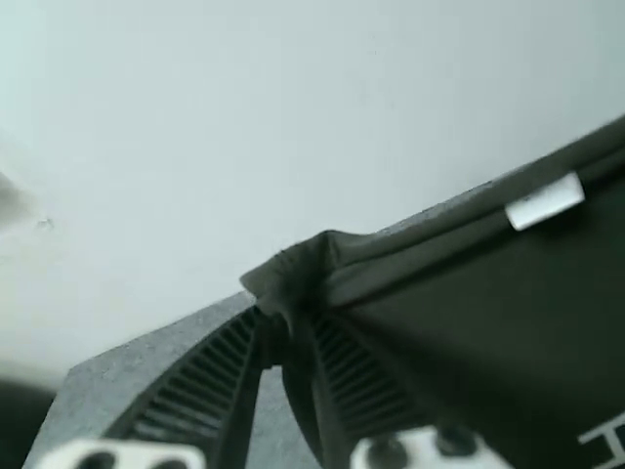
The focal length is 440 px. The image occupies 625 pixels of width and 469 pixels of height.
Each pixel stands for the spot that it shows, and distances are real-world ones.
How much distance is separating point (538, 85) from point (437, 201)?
5.54 inches

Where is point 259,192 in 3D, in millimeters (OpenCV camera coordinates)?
(-54, -44, 459)

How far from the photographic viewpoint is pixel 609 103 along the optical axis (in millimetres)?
417

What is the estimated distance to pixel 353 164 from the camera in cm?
44.3

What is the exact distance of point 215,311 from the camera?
0.536 meters

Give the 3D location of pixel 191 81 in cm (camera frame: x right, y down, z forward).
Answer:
(-10.6, -13.7, 39.5)

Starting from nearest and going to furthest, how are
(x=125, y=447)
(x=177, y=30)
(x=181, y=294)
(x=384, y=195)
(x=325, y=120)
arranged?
(x=125, y=447), (x=177, y=30), (x=325, y=120), (x=384, y=195), (x=181, y=294)

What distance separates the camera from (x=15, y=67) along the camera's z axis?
377mm

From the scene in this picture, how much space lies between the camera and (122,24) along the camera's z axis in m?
0.365

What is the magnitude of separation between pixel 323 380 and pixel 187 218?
0.402 metres

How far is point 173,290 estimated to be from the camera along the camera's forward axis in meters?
0.529

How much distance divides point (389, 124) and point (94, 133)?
278 mm

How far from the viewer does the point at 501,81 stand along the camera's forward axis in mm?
401

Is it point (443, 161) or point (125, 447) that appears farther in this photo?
point (443, 161)

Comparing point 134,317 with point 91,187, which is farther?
point 134,317

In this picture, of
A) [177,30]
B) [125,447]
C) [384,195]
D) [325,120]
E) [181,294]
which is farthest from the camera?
[181,294]

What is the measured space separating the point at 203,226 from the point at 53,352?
0.301 m

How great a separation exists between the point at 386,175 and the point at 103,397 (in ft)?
1.369

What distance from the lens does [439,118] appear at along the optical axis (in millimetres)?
419

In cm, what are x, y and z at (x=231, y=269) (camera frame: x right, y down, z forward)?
(-9.3, 4.0, 51.6)

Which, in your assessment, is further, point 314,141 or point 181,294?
point 181,294

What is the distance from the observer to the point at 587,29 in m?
0.383

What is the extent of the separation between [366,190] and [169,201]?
0.679ft
